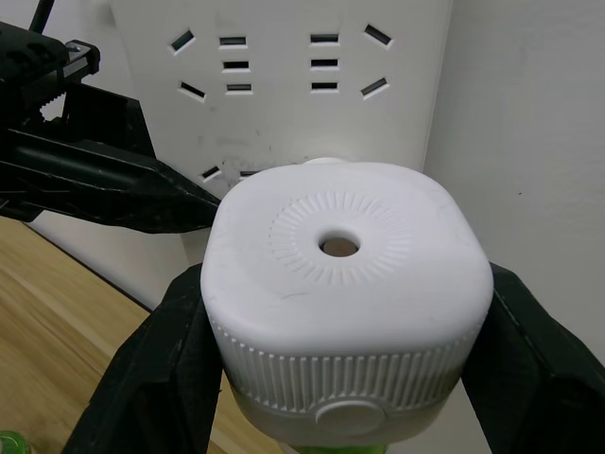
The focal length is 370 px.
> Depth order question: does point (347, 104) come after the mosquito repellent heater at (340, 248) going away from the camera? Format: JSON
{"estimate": true}
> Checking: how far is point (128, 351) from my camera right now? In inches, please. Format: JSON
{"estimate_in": 2.5}
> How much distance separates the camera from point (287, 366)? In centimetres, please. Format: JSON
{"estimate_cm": 6.2}
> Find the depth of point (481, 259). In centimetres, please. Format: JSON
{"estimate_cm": 7.1}
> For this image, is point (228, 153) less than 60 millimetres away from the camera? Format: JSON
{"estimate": false}
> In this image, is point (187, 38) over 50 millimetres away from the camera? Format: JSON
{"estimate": true}
